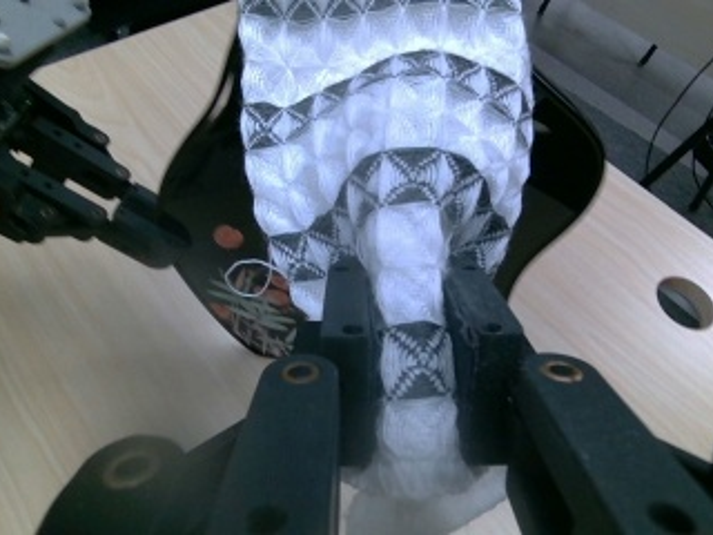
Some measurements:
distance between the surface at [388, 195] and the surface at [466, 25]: 4.1 centimeters
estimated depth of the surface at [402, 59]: 9.7 centimeters
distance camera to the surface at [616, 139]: 146.5 centimeters
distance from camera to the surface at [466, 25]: 9.8 centimeters
